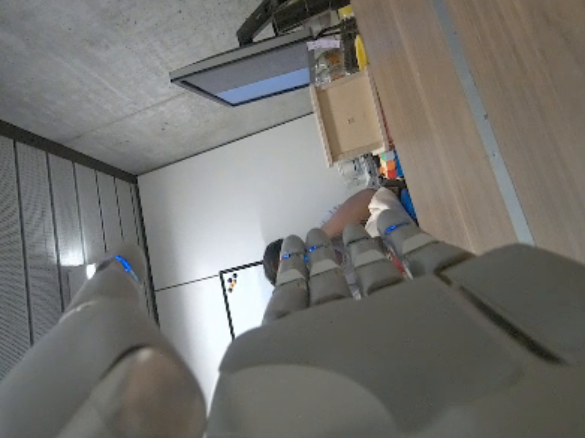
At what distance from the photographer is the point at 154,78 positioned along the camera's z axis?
1.535 metres

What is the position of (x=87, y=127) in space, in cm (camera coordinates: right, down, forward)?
(-117.6, -48.2, 172.7)

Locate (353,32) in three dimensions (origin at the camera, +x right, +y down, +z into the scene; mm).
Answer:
(125, -370, 743)

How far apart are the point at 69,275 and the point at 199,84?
4.428 feet

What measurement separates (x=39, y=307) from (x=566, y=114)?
1877 mm

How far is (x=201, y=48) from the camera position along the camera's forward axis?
1458 mm

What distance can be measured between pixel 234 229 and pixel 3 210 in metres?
1.360

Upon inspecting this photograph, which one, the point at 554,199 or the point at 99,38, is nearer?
the point at 554,199

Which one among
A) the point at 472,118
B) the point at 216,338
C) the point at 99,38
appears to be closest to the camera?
the point at 472,118

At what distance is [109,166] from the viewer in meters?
2.234

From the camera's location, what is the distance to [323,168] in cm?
232.0

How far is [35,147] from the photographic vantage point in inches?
63.43

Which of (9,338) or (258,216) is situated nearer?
(9,338)

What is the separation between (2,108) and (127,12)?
831 millimetres

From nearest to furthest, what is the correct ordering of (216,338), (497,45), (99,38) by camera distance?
(497,45)
(99,38)
(216,338)

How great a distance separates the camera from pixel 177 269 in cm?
236.5

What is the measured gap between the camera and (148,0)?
113.7cm

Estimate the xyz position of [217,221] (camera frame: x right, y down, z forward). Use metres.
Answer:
(-0.559, 0.021, 2.374)

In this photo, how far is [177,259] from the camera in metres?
2.379

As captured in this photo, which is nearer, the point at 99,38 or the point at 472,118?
the point at 472,118

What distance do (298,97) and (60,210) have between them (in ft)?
5.155

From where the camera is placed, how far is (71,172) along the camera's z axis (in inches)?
72.06

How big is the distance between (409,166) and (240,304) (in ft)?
5.737
